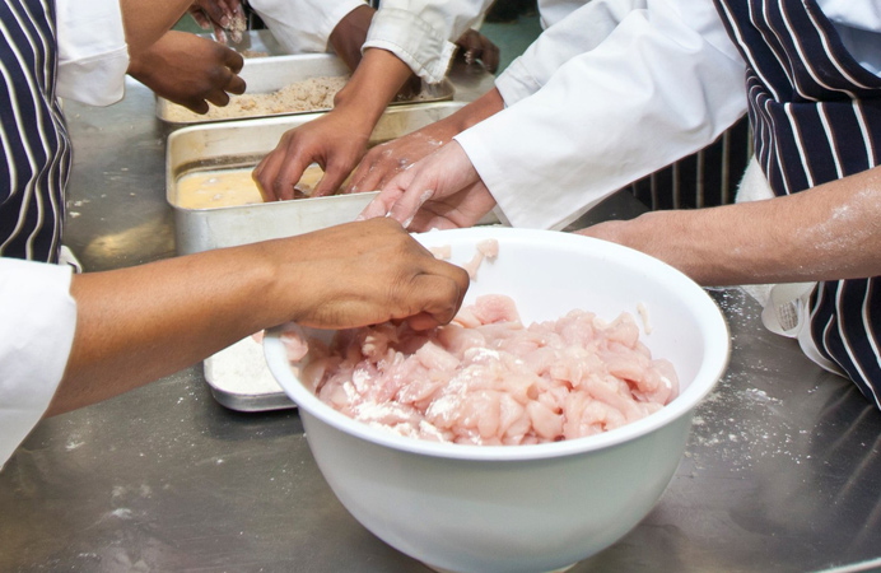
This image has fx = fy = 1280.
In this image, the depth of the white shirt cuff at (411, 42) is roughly 1.36 m.
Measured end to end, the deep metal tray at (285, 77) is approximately 0.35 m.
